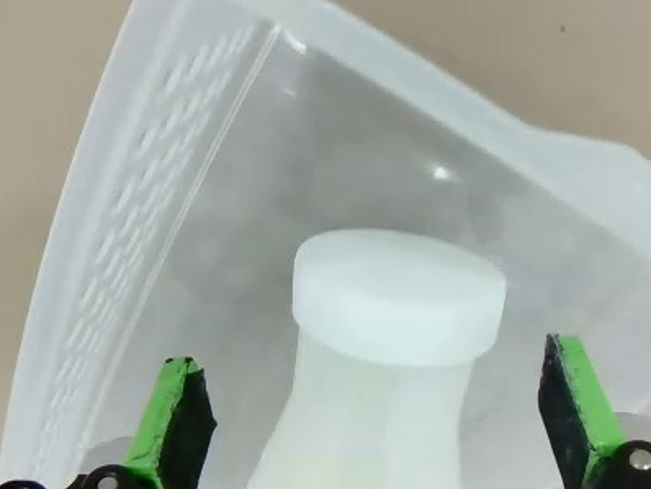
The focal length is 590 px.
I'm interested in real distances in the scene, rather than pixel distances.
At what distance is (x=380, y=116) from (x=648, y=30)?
0.259ft

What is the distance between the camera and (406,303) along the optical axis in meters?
0.123

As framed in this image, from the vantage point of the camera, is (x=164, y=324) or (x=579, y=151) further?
(x=164, y=324)

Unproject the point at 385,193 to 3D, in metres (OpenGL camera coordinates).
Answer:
(0.017, 0.014, -0.166)

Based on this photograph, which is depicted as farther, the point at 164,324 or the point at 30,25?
the point at 164,324

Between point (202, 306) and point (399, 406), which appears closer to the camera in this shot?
point (399, 406)

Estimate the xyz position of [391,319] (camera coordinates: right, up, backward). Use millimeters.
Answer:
(14, -16, -123)

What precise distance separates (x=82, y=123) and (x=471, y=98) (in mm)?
126

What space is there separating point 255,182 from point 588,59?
0.098 meters

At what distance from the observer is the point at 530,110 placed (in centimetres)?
15.2

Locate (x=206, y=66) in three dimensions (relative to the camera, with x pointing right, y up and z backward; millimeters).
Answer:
(-25, 36, -116)

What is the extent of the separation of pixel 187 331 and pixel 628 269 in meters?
0.147

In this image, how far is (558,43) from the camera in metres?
0.142

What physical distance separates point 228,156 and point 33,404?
3.29 inches

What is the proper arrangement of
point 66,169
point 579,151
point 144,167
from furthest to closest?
point 66,169, point 144,167, point 579,151

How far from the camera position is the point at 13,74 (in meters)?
0.154

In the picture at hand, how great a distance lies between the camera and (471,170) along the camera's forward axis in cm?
16.1

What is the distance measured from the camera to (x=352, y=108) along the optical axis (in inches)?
6.06

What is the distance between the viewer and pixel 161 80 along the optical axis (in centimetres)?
8.8

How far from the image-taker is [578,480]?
0.100 metres

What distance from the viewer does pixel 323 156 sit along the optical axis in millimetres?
161

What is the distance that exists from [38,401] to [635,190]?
5.10 inches

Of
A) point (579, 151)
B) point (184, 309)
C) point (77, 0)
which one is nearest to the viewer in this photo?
point (579, 151)
